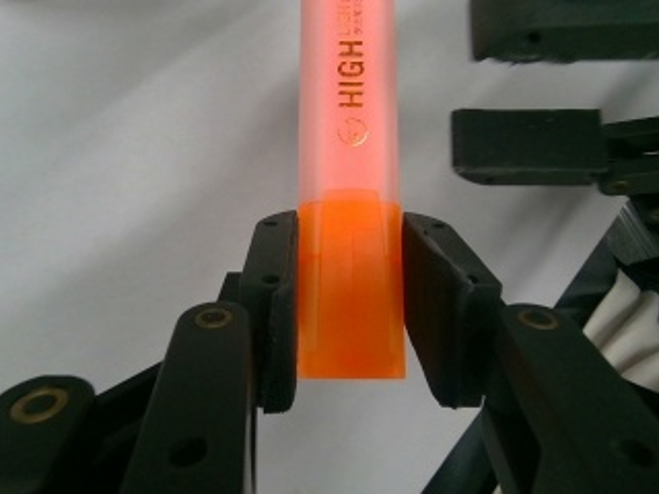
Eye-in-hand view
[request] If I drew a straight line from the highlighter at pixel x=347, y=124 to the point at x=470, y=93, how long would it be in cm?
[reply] 12.7 cm
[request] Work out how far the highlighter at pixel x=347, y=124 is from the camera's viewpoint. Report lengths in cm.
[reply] 9.5 cm
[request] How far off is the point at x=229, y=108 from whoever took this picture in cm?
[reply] 15.3 cm
